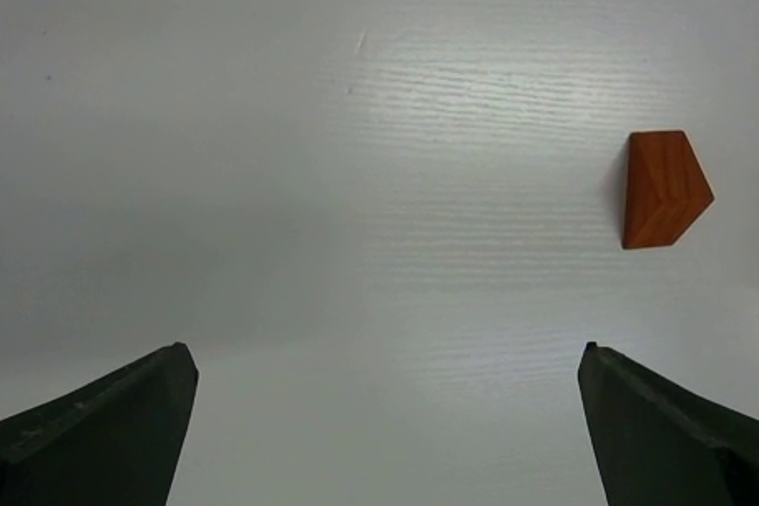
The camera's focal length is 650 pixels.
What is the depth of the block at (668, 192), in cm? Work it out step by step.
Real size ≈ 5.6 cm
Opposite edges: (668, 131), (668, 244)
Size in the image = 244 - 131 = 113 px
Depth = focal length * real size / size in the image = 650 * 5.6 / 113 = 32.2 cm
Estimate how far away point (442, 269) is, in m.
0.311
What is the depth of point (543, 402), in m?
0.345
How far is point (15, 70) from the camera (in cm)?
24.8
